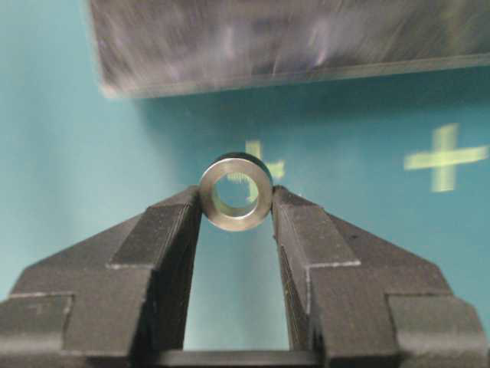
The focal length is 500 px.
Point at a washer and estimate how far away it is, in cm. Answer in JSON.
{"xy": [232, 218], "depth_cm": 15.3}
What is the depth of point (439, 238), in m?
0.209
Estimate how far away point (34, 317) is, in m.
0.079
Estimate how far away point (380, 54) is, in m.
0.162
